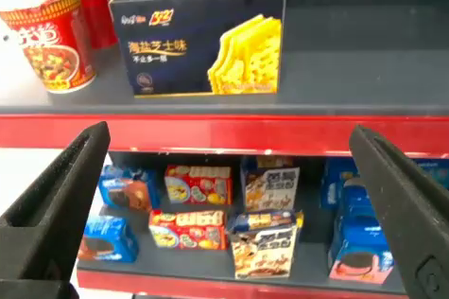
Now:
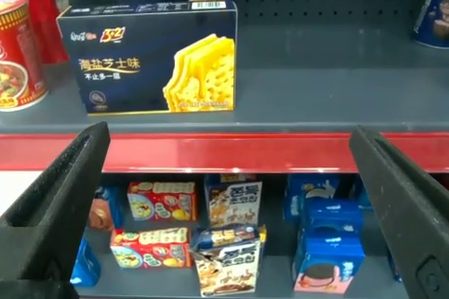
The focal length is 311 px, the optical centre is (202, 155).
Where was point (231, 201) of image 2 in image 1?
[267, 186]
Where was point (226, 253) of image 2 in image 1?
[262, 236]
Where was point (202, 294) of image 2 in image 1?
[237, 276]
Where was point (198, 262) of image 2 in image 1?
[233, 244]
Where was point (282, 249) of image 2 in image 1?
[319, 235]
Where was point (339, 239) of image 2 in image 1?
[380, 228]
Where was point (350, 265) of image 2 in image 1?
[390, 255]
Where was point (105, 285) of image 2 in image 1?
[143, 262]
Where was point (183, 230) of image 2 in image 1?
[219, 213]
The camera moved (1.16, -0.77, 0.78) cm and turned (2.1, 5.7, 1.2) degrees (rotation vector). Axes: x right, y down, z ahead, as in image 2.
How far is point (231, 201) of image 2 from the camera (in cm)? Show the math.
Same point in image 1: (267, 186)
Lens distortion: small
Without the rotation = (267, 186) rotated by (-2.1, -5.7, -1.2) degrees = (236, 196)
Disparity in x = 236 − 231 = 5 px, too small to triangulate
Depth ≈ 60.8 cm
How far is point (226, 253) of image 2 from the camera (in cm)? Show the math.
Same point in image 1: (262, 236)
Lens distortion: small
Without the rotation = (262, 236) rotated by (-2.1, -5.7, -1.2) degrees = (233, 246)
Disparity in x = 233 − 226 = 7 px, too small to triangulate
Depth ≈ 49.8 cm
